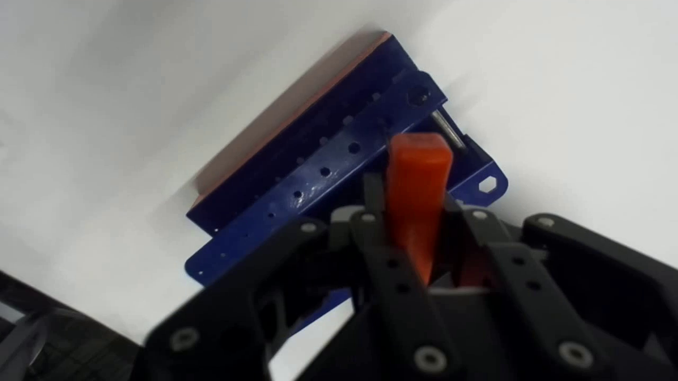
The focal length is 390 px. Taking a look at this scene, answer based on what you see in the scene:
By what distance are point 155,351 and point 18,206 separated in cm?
26.0

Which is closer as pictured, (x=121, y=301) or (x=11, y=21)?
(x=11, y=21)

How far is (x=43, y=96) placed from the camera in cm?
23.2

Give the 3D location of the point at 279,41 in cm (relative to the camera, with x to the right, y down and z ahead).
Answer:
(-3.6, -8.7, 22.3)

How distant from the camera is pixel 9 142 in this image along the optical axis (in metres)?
0.244

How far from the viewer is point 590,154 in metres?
0.261

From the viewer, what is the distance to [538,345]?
71 millimetres

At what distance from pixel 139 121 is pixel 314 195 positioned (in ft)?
0.400

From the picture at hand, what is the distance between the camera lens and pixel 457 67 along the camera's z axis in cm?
23.3

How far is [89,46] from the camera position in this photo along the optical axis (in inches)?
8.74

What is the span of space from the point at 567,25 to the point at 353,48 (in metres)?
0.124

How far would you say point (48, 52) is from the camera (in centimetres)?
22.3

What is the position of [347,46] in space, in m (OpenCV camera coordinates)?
(0.003, -0.084, 0.224)

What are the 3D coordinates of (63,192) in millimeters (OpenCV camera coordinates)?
(-184, 0, 258)

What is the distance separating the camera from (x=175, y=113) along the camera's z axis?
0.238m

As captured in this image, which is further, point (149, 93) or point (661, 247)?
point (661, 247)

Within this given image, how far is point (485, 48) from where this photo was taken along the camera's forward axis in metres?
0.230

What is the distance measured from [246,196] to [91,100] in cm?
11.0

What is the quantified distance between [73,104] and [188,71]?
0.074 meters
